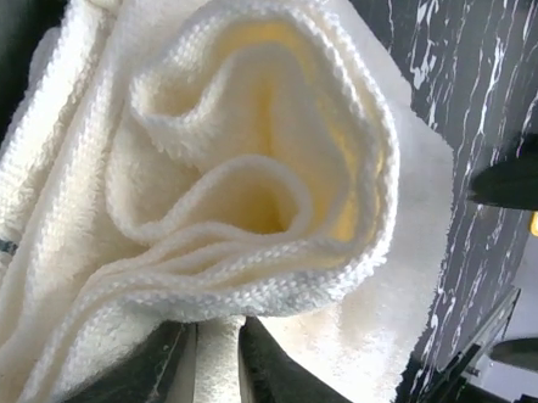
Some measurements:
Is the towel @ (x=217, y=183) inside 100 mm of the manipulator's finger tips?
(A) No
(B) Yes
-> (B)
